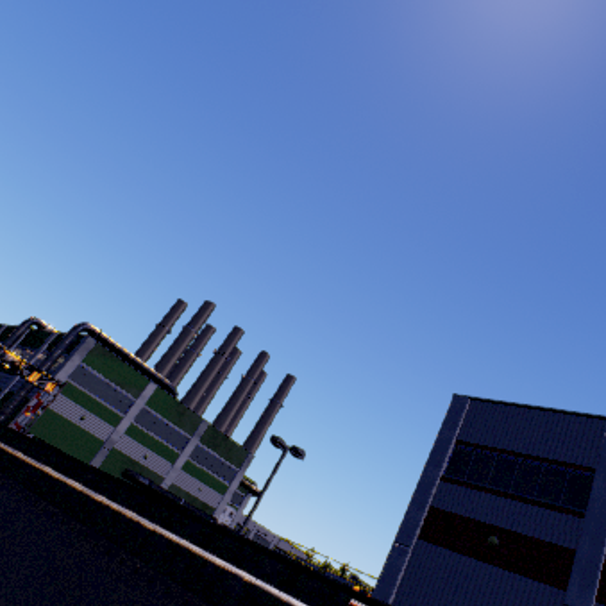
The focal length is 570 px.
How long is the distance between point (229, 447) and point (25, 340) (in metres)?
25.5

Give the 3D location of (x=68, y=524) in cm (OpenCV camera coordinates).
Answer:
(-104, 102, 298)

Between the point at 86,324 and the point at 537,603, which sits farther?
the point at 86,324

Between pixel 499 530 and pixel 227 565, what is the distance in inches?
955

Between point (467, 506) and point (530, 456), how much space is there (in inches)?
138

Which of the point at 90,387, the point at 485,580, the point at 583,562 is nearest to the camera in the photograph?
the point at 583,562

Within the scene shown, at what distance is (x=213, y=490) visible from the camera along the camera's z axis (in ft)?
230

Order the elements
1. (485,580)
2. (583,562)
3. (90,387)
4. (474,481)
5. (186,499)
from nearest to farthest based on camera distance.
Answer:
(583,562), (485,580), (474,481), (90,387), (186,499)

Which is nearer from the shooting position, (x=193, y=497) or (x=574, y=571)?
(x=574, y=571)

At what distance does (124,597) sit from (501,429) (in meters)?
26.1

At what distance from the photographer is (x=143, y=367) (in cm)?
6495

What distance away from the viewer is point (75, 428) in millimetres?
60222

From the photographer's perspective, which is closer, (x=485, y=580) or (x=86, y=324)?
(x=485, y=580)

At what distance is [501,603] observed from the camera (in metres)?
21.5

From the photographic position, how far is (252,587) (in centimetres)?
203

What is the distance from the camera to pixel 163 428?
6598 centimetres

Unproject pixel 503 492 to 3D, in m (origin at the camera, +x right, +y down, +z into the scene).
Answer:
(8.78, 8.22, 24.11)

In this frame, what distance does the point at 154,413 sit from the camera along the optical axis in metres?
65.1

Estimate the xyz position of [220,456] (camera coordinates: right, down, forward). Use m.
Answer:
(-8.61, 17.69, 70.46)

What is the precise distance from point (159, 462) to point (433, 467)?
4482 centimetres

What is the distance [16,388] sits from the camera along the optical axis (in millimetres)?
62846

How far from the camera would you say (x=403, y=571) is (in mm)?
24948

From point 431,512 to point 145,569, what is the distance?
2570 cm
